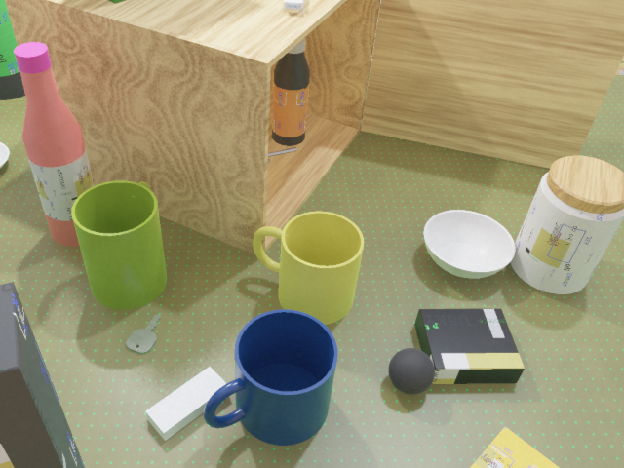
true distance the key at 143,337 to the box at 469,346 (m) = 0.323
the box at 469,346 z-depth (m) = 0.604
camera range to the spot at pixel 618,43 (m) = 0.742
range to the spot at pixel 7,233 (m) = 0.704
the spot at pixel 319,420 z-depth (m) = 0.539
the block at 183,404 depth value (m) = 0.545
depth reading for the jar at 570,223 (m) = 0.629
